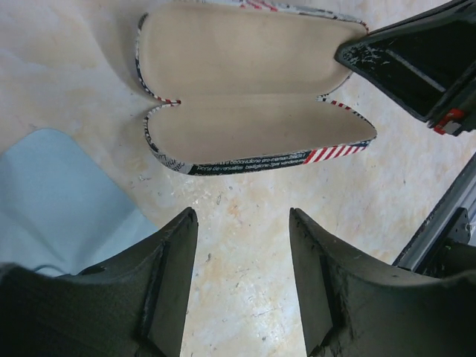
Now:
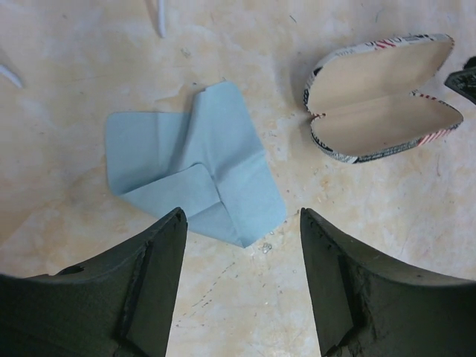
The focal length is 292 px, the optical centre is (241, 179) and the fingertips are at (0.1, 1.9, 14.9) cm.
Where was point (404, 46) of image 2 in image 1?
[293, 15]
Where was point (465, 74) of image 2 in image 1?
[357, 46]
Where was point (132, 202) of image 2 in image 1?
out of view
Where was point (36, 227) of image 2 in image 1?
out of view
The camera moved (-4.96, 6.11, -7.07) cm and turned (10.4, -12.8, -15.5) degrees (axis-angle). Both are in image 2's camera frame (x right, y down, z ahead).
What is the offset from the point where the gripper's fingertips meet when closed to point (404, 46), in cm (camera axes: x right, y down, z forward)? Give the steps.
Same point in image 1: (293, 15)
Lens distortion: small
Corrected for the turn = (293, 15) rotated by (-10.4, 12.8, 15.5) degrees = (393, 96)
Disparity in y = 96 − 46 = 50 px
Pixels from centre = 96 − 179 = -83 px
Depth = (focal length × move down − pixels from centre × move ahead) ÷ disparity = (292 × 6.11 − (-83) × (-7.07)) ÷ 50 = (1784.12 − 586.81) ÷ 50 = 1197.31 ÷ 50 = 23.9 cm
Right of the camera ≈ 13.6 cm
Down from the camera ≈ -11.0 cm
Offset = (right, down, depth) − fingertips = (13.6, -11.0, 23.9) − (0.1, 1.9, 14.9) = (13.5, -12.9, 9.0) cm
Between the fingers? no
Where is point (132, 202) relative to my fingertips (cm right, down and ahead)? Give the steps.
Same point in image 1: out of view, so can't triangulate
Depth by eye ≈ 21.0 cm
Right of the camera ≈ -8.0 cm
Down from the camera ≈ 1.7 cm
Offset = (right, down, depth) − fingertips = (-8.0, 1.7, 21.0) − (0.1, 1.9, 14.9) = (-8.1, -0.2, 6.1) cm
Between the fingers? no
